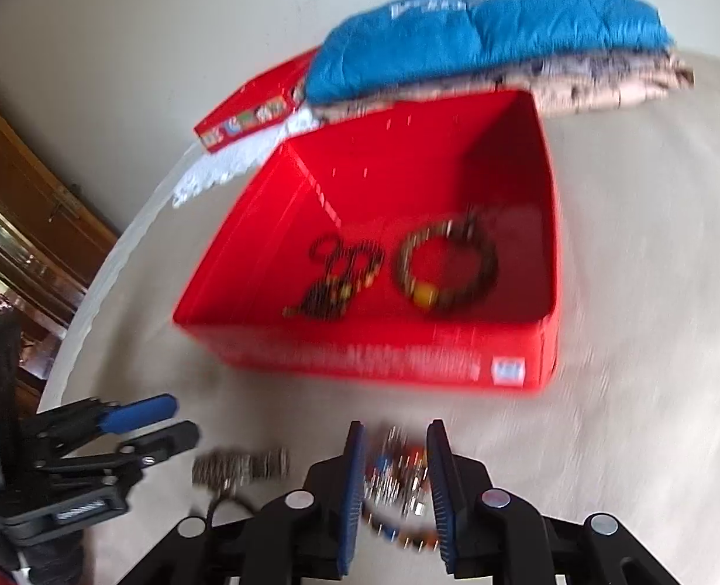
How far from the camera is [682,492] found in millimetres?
100

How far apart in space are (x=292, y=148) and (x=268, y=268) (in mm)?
131

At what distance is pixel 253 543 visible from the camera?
5.7 cm

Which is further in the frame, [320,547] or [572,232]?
[572,232]

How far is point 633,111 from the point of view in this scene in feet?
0.871

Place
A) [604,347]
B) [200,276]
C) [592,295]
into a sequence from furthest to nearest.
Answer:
[200,276] > [592,295] > [604,347]

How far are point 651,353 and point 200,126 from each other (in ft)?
2.381

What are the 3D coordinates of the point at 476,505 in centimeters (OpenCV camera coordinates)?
(2.6, 4.8, 6.9)

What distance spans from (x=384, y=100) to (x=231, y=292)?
0.307m

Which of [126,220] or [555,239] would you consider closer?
[555,239]

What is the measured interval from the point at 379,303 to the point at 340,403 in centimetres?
7.5

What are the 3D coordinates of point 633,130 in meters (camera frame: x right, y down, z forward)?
(0.257, -0.171, 0.250)

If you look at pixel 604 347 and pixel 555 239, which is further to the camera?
pixel 604 347

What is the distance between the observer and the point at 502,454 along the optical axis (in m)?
0.159

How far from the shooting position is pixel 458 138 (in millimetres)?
301

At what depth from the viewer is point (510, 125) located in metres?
0.266

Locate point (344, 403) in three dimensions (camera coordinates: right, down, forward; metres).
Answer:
(-0.011, 0.069, 0.217)

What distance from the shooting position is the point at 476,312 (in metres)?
0.213

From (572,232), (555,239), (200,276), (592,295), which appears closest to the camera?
(555,239)

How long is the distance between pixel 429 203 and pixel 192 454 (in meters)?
0.286

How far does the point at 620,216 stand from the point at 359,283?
20.3 centimetres

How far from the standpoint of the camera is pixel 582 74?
0.934ft

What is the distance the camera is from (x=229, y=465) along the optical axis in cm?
22.5
